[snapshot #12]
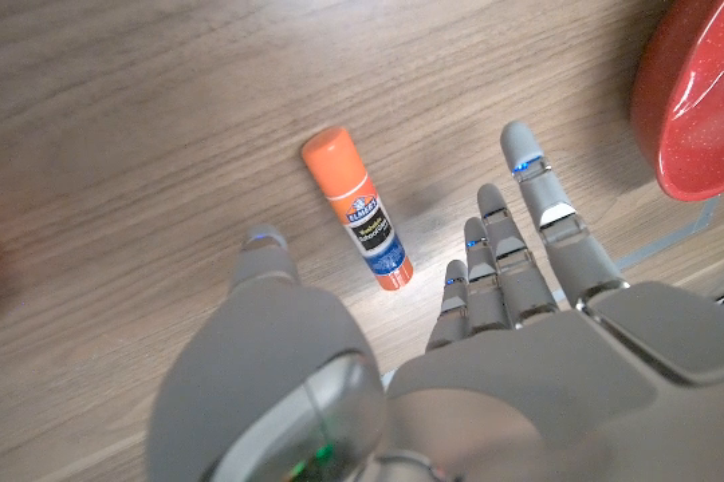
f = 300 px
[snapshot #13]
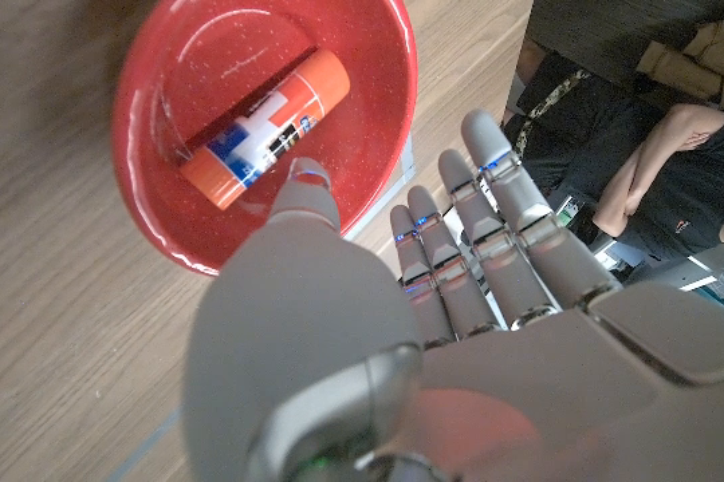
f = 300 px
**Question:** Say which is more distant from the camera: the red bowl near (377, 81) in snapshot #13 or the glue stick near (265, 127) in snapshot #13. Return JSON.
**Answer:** {"estimate": "red bowl"}

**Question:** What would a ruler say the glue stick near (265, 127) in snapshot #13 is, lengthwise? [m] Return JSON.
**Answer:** {"estimate_m": 0.104}

